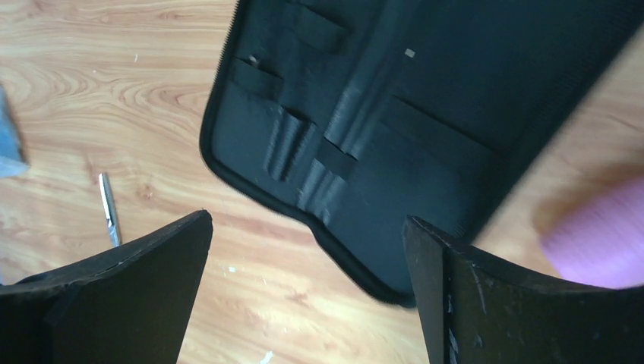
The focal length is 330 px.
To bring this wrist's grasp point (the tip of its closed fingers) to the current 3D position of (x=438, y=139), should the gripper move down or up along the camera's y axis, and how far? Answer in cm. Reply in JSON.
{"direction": "up", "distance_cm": 4.2}

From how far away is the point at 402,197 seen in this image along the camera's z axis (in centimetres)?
21.3

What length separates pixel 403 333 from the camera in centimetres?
26.2

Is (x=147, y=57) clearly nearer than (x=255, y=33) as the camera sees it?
No

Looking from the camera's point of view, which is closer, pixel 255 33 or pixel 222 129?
pixel 255 33

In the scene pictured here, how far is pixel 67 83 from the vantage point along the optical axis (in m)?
0.349

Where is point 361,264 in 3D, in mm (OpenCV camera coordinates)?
(32, 62, 238)

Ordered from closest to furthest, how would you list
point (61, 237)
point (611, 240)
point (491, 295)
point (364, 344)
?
point (491, 295) → point (611, 240) → point (364, 344) → point (61, 237)

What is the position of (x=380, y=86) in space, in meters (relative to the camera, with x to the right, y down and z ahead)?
(0.039, -0.060, 0.208)

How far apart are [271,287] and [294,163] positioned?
0.430 feet

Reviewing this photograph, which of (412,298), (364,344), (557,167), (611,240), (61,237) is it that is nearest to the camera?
(611,240)

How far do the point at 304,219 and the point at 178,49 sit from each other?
0.587ft

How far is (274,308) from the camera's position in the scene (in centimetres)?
31.4

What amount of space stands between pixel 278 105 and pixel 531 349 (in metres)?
0.210

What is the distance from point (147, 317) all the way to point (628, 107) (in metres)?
0.236

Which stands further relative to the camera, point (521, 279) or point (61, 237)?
point (61, 237)

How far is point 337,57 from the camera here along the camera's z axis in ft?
0.697

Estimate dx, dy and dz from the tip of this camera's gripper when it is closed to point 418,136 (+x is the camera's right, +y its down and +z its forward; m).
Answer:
(0.067, -0.045, 0.051)

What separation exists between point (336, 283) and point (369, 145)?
0.126m

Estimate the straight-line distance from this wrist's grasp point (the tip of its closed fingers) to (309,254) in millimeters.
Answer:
137

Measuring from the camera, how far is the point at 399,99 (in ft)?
0.665

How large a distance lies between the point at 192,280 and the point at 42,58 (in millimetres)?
381

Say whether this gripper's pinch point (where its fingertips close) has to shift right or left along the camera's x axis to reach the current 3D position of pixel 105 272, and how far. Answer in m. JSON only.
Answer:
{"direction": "left", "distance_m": 0.047}

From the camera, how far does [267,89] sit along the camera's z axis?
23.6 cm

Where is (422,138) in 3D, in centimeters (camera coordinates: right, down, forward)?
(6.3, -2.6, 19.9)

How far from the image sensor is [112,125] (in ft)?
1.105

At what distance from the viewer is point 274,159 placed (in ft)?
0.832
